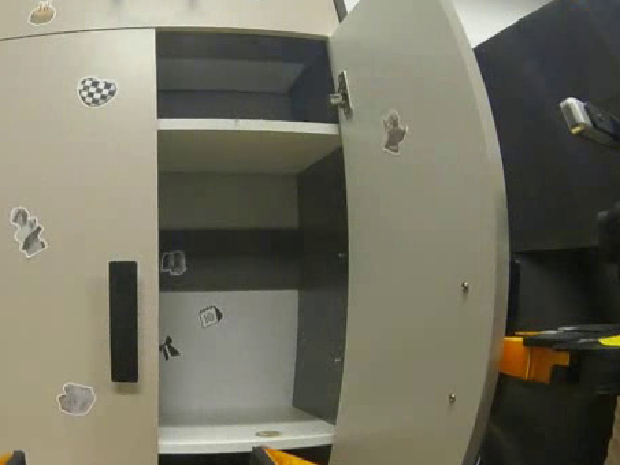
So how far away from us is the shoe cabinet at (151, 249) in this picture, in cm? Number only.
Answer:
45.1
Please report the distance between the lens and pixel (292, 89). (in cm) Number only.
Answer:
76.6
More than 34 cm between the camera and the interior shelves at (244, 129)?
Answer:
yes
